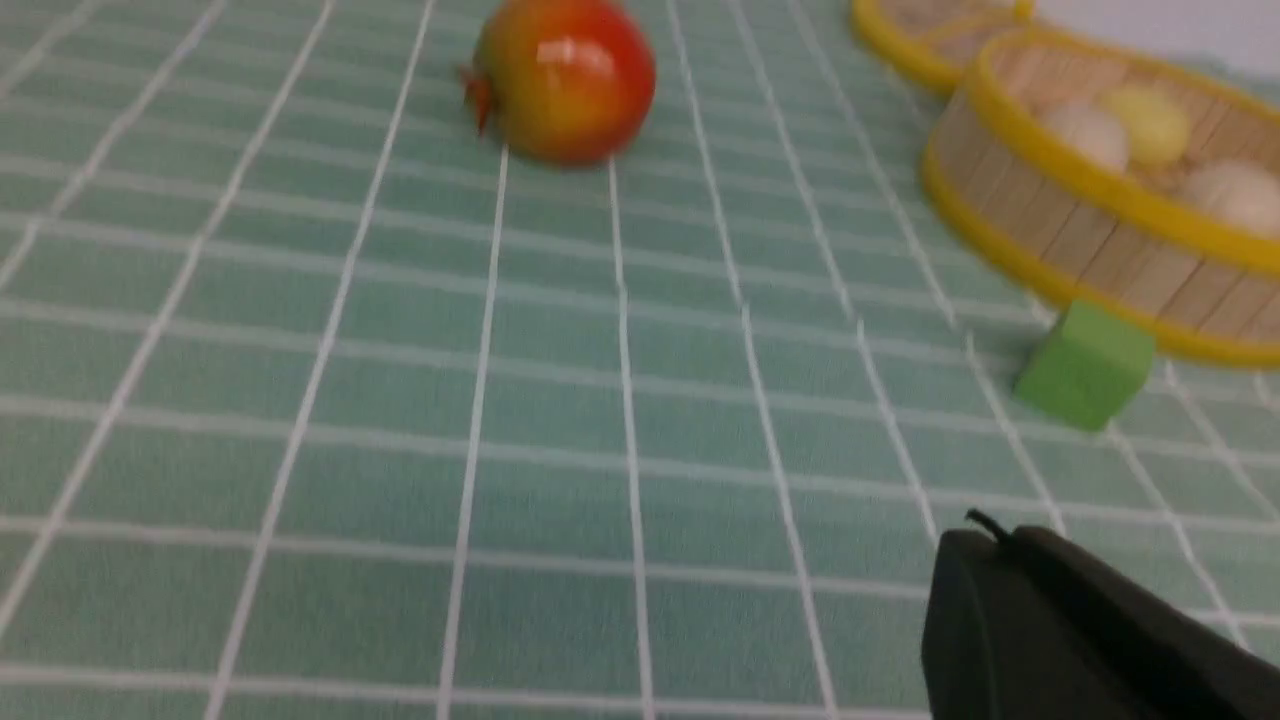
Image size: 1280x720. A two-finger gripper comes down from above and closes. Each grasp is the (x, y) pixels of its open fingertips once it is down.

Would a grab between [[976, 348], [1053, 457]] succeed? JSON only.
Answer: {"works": false, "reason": "slips"}

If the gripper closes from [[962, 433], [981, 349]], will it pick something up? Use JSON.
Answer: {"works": false, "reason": "misses"}

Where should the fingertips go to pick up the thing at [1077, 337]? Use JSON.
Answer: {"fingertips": [[1003, 349], [1144, 419]]}

